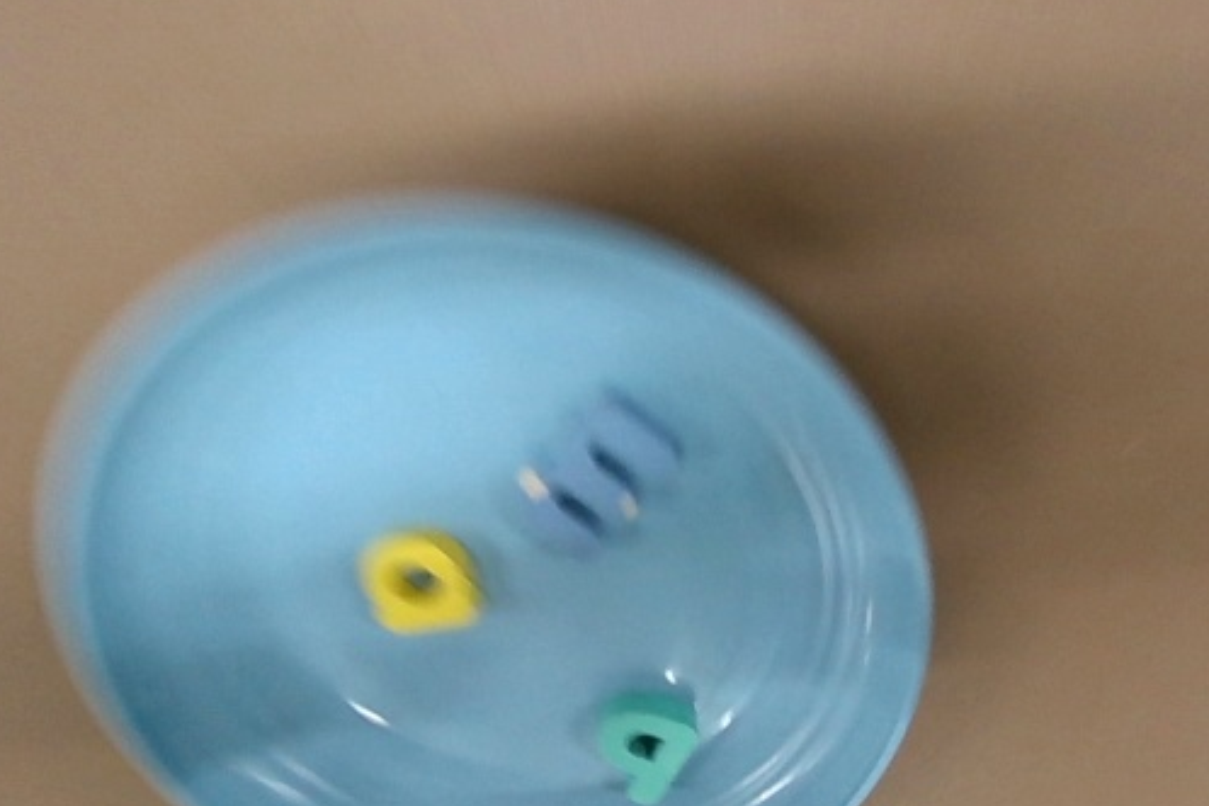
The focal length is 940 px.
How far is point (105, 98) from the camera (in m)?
0.194
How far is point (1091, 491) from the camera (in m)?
0.228
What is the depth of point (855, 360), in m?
0.215
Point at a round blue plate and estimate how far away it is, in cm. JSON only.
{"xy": [253, 447], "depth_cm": 21.8}
